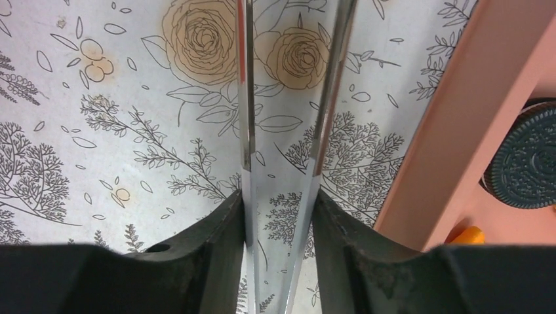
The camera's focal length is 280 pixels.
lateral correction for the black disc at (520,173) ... Right
